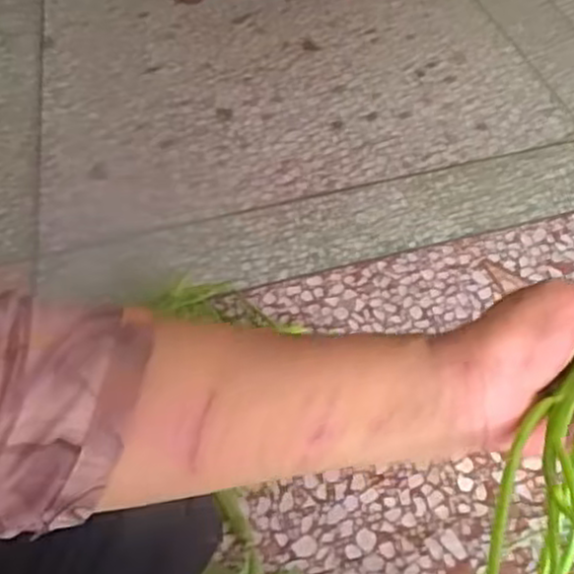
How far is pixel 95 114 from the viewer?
49.03 inches

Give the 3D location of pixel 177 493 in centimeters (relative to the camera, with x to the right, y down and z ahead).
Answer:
(-4.8, 9.2, 35.2)

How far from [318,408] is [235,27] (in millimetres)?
1282

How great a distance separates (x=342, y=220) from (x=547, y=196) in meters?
0.32

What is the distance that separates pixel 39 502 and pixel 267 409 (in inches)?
4.08

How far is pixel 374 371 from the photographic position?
33.3cm

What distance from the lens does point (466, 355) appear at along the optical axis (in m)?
0.33

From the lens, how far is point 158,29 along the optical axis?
1.44m

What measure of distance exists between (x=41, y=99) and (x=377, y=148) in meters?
0.62

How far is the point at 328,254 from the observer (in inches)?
40.62

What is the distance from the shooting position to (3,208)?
1.12 meters

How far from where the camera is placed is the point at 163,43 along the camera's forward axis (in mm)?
1396

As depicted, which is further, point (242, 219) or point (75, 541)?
point (242, 219)

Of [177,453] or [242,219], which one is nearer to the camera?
[177,453]

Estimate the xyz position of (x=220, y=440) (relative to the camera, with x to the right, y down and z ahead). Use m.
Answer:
(-0.028, 0.065, 0.334)

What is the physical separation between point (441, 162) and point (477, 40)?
363mm

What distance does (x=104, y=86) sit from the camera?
1303 mm

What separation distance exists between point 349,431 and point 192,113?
1016 mm

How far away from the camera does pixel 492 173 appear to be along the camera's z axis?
3.605ft

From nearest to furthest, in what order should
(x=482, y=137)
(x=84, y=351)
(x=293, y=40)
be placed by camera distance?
(x=84, y=351) → (x=482, y=137) → (x=293, y=40)

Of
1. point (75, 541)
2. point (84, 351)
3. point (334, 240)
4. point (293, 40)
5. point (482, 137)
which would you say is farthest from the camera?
point (293, 40)

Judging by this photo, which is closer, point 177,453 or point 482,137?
point 177,453

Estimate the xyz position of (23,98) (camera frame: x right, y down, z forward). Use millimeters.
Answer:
(-476, -349, 1316)
